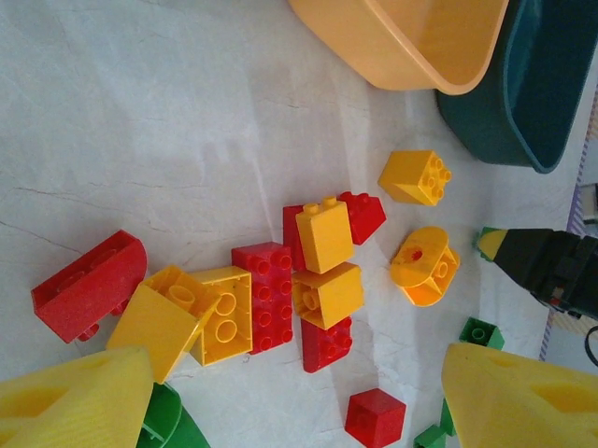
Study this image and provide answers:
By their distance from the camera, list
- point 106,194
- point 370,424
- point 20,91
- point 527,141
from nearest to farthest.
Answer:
point 20,91
point 106,194
point 370,424
point 527,141

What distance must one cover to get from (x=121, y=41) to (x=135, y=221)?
87mm

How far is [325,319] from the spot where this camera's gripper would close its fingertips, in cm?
15.0

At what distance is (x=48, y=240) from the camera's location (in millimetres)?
166

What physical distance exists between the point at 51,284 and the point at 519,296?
569 millimetres

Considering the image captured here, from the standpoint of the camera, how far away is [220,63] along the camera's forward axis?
0.21 metres

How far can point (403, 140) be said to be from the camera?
31.3cm

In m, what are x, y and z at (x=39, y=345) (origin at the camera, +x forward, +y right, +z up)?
(0.169, -0.119, -0.056)

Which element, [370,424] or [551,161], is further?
[551,161]

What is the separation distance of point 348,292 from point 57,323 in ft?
0.55

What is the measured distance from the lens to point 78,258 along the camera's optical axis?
0.17 m

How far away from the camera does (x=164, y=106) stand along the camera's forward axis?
19.0 centimetres

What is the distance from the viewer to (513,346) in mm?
531

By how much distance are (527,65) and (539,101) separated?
52 millimetres

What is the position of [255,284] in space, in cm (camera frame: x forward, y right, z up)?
(21.6, -2.2, -3.5)

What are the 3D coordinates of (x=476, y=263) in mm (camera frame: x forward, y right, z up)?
(425, 213, -45)

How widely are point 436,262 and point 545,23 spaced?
0.34 meters

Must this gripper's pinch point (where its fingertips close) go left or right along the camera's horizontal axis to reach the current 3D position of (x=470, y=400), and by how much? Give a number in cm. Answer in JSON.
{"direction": "right", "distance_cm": 3.8}

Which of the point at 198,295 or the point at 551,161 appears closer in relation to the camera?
the point at 198,295

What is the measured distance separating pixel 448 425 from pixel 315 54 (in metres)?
0.42

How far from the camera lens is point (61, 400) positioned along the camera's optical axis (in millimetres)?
64

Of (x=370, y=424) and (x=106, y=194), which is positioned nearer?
(x=106, y=194)

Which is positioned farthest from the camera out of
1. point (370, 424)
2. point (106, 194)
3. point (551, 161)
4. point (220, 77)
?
point (551, 161)

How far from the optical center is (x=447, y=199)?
369 millimetres

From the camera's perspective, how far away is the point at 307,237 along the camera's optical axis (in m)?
0.23

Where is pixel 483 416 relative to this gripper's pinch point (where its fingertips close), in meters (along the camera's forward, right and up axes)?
(-0.018, 0.038, -0.004)

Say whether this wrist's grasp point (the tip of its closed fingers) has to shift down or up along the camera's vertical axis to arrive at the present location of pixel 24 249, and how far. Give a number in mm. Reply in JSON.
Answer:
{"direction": "up", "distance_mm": 24}
